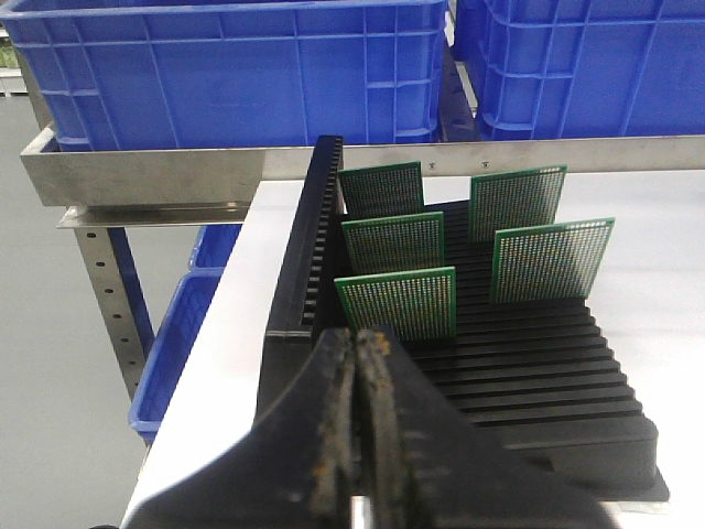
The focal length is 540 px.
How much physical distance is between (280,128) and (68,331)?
1274 mm

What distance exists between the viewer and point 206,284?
39.28 inches

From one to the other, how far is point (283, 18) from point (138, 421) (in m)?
0.599

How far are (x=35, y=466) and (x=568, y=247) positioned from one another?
127.4cm

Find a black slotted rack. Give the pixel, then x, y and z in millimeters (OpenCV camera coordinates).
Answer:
(551, 374), at (106, 72, 292)

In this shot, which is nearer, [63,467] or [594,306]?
[594,306]

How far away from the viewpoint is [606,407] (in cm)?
26.8

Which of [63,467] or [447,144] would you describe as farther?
[63,467]

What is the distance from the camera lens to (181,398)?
32.9 centimetres

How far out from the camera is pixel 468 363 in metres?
0.307

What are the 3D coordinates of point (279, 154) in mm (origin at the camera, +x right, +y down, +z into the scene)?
(-79, -91, 578)

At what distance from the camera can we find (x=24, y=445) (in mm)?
1216

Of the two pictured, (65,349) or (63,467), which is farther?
(65,349)

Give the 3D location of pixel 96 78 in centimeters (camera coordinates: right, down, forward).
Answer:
(-25.3, -15.8, 53.5)

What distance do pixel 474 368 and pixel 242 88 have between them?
0.373m

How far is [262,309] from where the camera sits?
39.9 cm

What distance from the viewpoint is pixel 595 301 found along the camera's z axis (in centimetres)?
39.5

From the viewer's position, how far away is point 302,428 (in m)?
0.078
